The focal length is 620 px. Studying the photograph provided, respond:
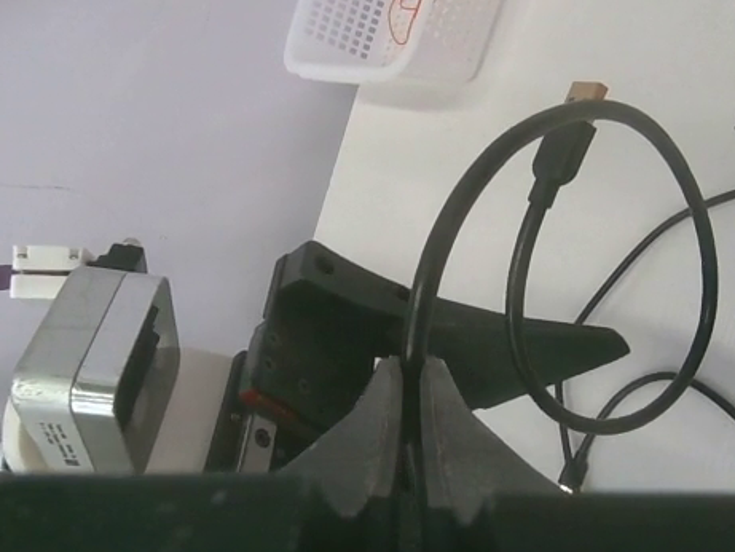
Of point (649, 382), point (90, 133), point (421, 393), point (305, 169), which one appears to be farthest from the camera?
point (305, 169)

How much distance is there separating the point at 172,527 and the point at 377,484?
45 millimetres

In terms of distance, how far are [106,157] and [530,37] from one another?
47.6 cm

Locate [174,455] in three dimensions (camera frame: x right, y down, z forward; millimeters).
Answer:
(-55, 51, 179)

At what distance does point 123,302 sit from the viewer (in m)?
0.158

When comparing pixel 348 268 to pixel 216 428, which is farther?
pixel 348 268

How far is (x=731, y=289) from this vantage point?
1.205ft

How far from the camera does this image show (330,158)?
0.863m

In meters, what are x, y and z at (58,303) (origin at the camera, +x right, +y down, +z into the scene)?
(-0.074, 0.007, 0.154)

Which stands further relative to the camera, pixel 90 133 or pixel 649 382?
pixel 90 133

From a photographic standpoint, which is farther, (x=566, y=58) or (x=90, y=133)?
(x=90, y=133)

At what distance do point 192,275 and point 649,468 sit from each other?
0.595 m

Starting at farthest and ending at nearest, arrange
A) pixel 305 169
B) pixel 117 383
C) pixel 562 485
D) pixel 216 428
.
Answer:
pixel 305 169 > pixel 562 485 > pixel 216 428 > pixel 117 383

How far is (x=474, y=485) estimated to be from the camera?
7.3cm

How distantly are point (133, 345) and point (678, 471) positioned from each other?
1.144 feet

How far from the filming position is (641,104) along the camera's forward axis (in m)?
0.449

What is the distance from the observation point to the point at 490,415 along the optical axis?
1.659 ft

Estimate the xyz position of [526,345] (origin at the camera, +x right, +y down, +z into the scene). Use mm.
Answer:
(57, 25, 217)

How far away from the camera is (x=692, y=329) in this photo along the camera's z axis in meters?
0.381

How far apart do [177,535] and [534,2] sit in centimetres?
61.5

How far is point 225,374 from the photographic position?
20.1 cm

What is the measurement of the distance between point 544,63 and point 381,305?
40.5 cm

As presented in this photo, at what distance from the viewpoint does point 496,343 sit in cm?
22.0
